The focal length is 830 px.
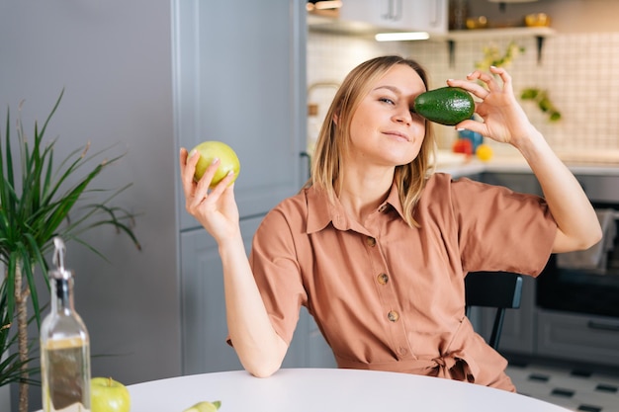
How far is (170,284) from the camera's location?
242cm

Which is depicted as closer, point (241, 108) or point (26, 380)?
point (26, 380)

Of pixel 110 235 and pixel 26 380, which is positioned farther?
pixel 110 235

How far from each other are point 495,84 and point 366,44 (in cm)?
293

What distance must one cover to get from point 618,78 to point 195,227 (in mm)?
2930

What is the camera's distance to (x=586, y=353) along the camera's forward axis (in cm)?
388

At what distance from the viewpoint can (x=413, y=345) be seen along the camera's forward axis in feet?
5.67

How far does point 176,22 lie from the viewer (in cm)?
234

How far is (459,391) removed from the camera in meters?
1.36

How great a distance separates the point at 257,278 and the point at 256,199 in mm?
1052

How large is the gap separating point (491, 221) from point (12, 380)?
4.02 ft

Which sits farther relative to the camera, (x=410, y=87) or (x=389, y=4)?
(x=389, y=4)

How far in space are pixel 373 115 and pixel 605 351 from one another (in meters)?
2.56

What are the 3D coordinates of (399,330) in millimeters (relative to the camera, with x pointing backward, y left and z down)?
(-1721, -187, 258)

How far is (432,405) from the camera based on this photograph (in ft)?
4.24

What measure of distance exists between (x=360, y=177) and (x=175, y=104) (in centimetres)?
76

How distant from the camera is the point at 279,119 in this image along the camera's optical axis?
2.83 meters

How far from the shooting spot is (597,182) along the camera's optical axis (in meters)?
3.82

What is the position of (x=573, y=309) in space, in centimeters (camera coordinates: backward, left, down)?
(-396, -126, 49)

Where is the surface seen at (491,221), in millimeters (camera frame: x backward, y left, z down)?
(-1799, -395, 34)

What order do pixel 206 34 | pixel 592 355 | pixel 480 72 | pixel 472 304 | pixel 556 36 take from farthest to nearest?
pixel 556 36 > pixel 592 355 > pixel 206 34 > pixel 472 304 > pixel 480 72

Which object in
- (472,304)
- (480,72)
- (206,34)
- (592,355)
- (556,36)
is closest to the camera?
(480,72)

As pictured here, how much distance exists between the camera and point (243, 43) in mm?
2627
